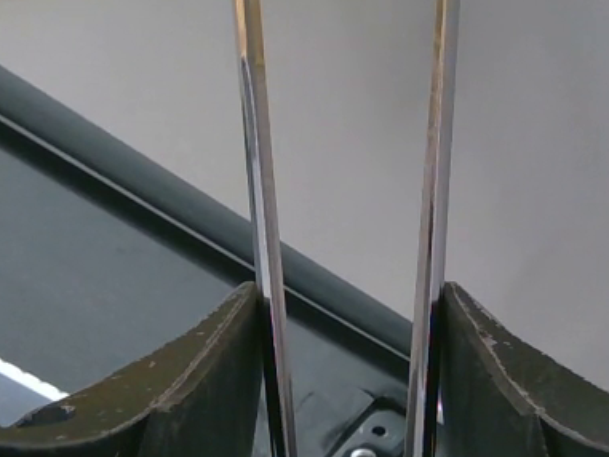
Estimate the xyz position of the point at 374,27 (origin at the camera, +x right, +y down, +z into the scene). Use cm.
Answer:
(2.6, -7.4, 22.8)

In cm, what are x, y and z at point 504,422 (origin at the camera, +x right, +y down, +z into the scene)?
(2.5, 2.4, 7.7)

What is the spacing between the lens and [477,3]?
0.706ft

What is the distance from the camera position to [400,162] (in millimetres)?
252

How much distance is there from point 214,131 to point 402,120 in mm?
78

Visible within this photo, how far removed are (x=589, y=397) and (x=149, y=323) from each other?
0.265 metres

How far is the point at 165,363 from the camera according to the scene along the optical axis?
0.314ft

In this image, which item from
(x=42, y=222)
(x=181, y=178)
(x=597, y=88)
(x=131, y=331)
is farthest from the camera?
(x=131, y=331)

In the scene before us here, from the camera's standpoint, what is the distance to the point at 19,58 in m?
0.265

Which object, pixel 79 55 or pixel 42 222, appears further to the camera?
pixel 42 222

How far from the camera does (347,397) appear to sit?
316 mm

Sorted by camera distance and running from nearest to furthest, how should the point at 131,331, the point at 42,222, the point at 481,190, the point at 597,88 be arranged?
the point at 597,88
the point at 481,190
the point at 42,222
the point at 131,331

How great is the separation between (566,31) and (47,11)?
0.199m

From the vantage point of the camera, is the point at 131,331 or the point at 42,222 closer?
the point at 42,222

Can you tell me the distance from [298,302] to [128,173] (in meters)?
0.099

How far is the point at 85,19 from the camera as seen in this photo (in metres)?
0.251

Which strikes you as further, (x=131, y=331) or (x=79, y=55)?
(x=131, y=331)

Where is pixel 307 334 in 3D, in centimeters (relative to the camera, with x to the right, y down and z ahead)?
(0.2, 5.1, 30.5)

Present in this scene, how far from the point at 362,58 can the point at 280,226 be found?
0.084 metres

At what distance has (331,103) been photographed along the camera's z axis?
0.809 ft

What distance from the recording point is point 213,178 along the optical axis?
0.275 meters

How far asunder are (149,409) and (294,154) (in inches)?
7.58

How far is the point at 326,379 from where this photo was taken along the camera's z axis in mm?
313
